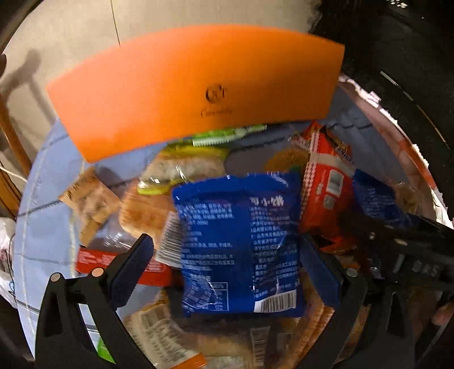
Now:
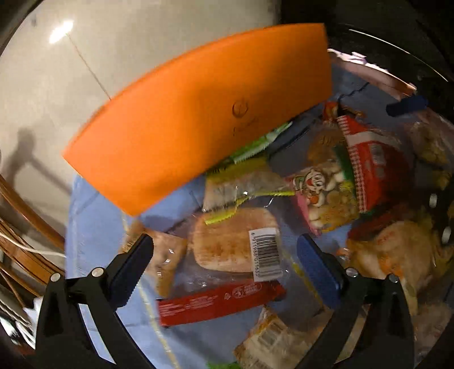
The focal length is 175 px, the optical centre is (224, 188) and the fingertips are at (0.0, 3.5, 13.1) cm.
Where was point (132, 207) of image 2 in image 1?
[89, 154]
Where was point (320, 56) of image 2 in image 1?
[328, 76]
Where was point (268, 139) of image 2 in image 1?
[236, 134]
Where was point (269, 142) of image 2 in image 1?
[237, 137]
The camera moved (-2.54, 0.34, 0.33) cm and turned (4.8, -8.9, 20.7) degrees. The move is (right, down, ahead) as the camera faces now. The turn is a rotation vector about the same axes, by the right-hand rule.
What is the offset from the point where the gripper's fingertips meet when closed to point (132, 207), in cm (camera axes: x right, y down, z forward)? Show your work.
Same point in image 1: (89, 154)
Lens distortion: too large to triangulate
Depth by eye ≈ 18.8 cm
Right of the camera ≈ -11.0 cm
Down from the camera ≈ 2.3 cm
From the fingertips = (right, down, depth) - fingertips = (-11.0, 2.3, 18.8) - (0.0, 3.5, 13.1) = (-11.0, -1.2, 5.7) cm
Between the fingers? no
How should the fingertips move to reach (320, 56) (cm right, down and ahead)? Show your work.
Same point in image 1: (328, 76)
Lens distortion: too large to triangulate
Depth by eye ≈ 15.2 cm
Right of the camera ≈ 12.5 cm
Down from the camera ≈ -17.0 cm
From the fingertips = (right, down, depth) - fingertips = (12.5, -17.0, 15.2) - (0.0, 3.5, 13.1) = (12.5, -20.5, 2.1) cm
Between the fingers? no
